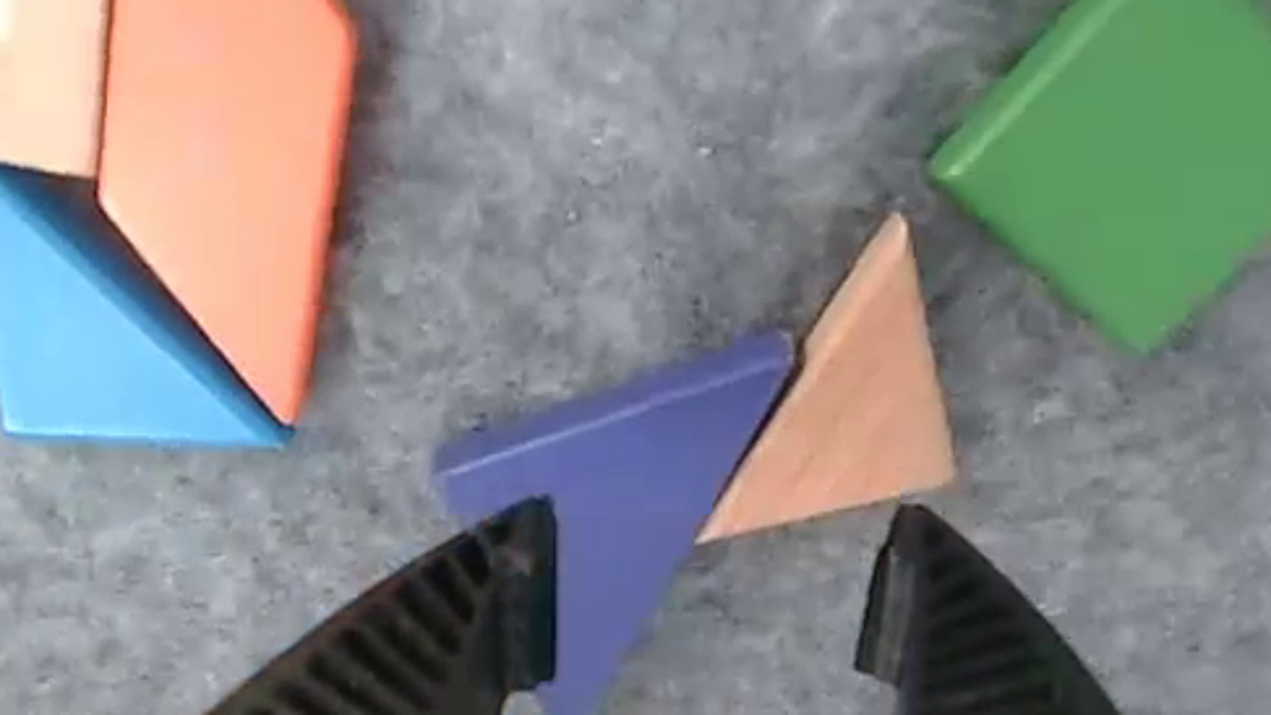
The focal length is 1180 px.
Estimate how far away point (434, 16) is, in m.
0.137
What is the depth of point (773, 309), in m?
0.150
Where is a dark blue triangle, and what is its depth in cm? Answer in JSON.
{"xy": [622, 489], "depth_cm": 15.3}
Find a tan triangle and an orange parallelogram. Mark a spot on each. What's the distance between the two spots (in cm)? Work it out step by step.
Tan triangle: pixel (857, 405), depth ≈ 14.7 cm
Orange parallelogram: pixel (223, 191), depth ≈ 13.7 cm
Offset across the image ≈ 8.0 cm
Depth offset = 14.7 − 13.7 = 1.0 cm
Straight-line distance = √(offset across the image² + depth offset²) = √(8.0² + 1.0²) = 8.1 cm
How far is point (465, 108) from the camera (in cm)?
14.1
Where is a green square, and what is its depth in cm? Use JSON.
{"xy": [1149, 129], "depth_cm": 13.4}
